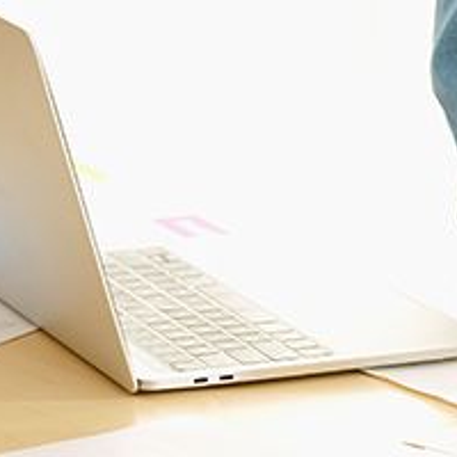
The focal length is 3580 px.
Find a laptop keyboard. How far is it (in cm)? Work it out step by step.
Location: (195, 316)
Edge pixels: (106, 275), (327, 355)
Span in the image = sqrt((327 - 106)**2 + (355 - 275)**2) = 235 px
True span ~ 13.6 cm
Depth = focal length * true span / span in the image = 3580 * 13.6 / 235 = 207.2 cm
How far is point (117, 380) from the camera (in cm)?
197.1
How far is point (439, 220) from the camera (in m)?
2.389
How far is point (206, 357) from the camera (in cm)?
199.2
